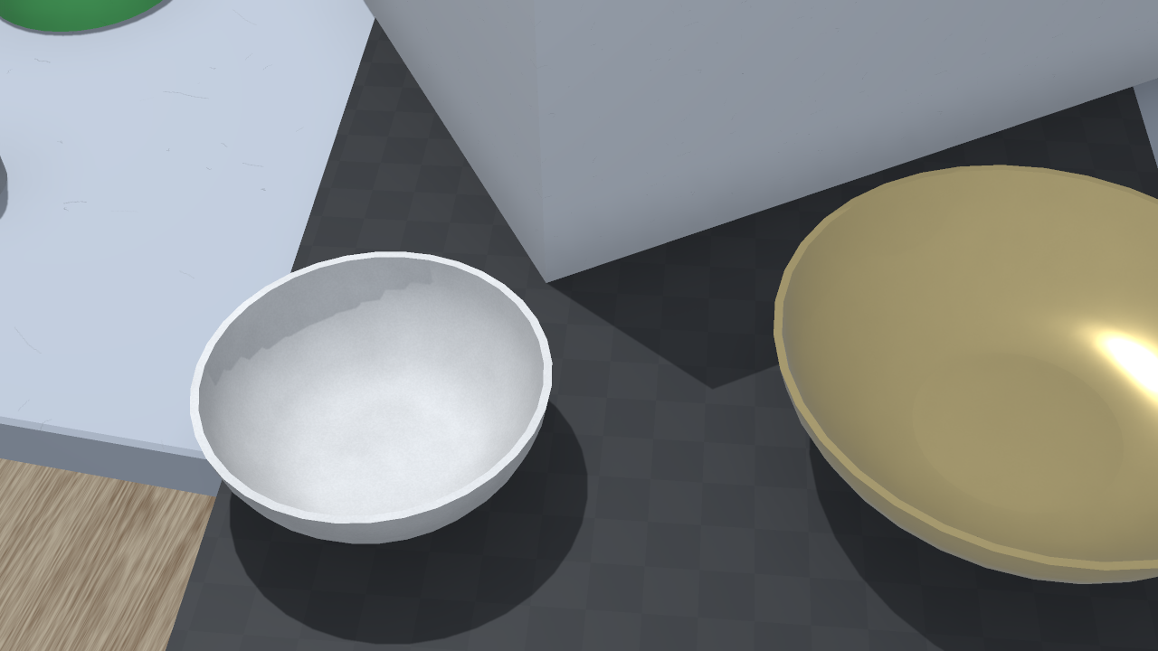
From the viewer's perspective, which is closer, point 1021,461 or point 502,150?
point 1021,461

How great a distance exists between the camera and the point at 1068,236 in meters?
0.554

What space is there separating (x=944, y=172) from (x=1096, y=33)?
0.469 feet

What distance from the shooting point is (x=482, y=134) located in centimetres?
60.0

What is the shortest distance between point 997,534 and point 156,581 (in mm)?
1012

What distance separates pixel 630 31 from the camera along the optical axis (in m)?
0.511

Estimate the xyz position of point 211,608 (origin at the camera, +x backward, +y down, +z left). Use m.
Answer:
(-0.476, 0.097, 0.126)

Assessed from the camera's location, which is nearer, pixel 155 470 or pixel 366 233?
pixel 155 470

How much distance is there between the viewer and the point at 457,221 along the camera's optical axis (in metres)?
0.610

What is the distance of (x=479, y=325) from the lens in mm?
530

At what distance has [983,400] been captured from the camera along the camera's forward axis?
20.89 inches

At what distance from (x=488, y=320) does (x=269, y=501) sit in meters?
0.117

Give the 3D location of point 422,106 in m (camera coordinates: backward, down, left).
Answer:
(-0.667, -0.105, 0.075)

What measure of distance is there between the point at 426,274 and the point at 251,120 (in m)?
0.183

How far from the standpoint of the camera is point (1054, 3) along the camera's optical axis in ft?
1.982

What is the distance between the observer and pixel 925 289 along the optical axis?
1.823ft

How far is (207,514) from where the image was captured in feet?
4.507

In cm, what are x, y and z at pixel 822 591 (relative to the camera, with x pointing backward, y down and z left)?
(-47.8, 9.2, -8.4)

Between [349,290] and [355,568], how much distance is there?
110mm

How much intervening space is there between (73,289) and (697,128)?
0.270m

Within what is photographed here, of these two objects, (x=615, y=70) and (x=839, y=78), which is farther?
(x=839, y=78)
